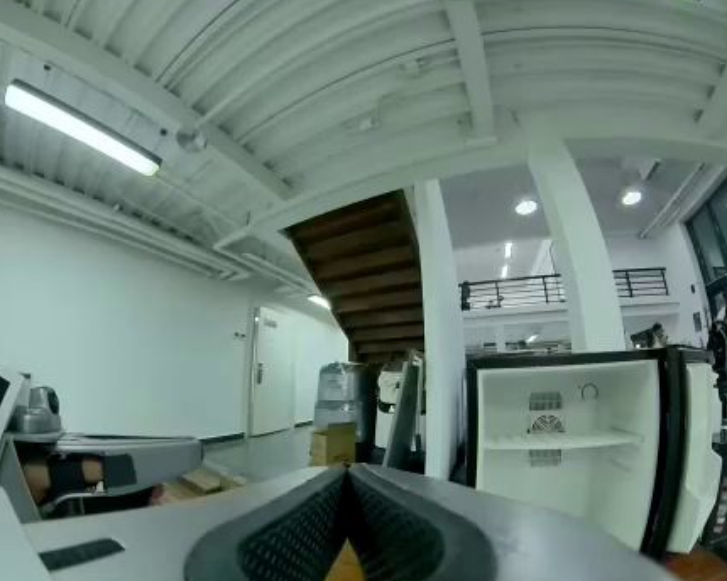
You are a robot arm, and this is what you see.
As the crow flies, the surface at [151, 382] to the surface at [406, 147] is 13.3 ft.
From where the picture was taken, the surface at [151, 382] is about 8.5 ft away.
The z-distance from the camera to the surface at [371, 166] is 7.7 ft.
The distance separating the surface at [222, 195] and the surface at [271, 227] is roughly 2.3 ft.
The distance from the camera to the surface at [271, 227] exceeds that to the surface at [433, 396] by 4.3 ft.
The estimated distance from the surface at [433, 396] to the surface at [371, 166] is 6.8 ft.
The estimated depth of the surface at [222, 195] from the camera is 8.8 ft.
